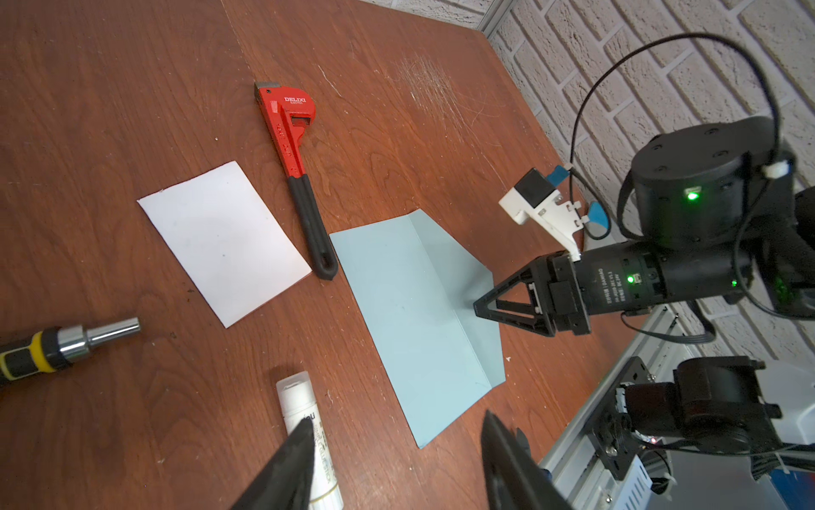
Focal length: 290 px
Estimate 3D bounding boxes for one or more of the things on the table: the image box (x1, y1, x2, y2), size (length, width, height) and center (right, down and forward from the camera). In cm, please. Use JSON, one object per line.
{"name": "red pipe wrench", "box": [255, 82, 338, 280], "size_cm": [21.9, 5.5, 2.2], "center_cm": [-10.8, -7.9, 31.5]}

